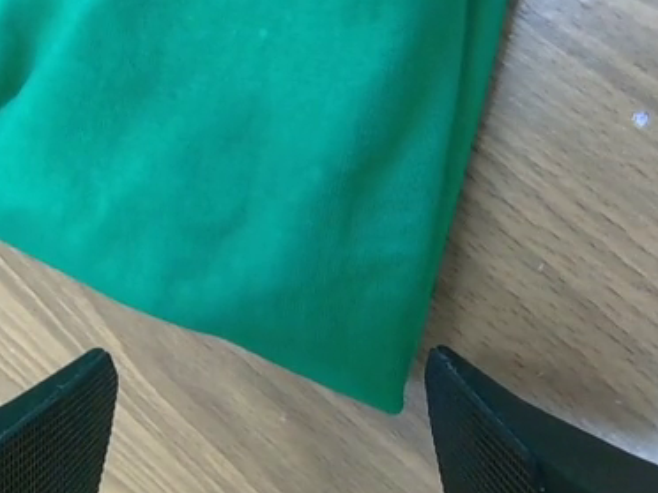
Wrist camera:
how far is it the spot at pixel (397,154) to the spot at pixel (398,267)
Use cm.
2.3 cm.
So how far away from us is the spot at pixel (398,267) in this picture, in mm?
143 mm.
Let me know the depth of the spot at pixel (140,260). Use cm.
16.1 cm.
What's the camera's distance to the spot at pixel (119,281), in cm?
16.6 cm.
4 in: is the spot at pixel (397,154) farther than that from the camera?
Yes.
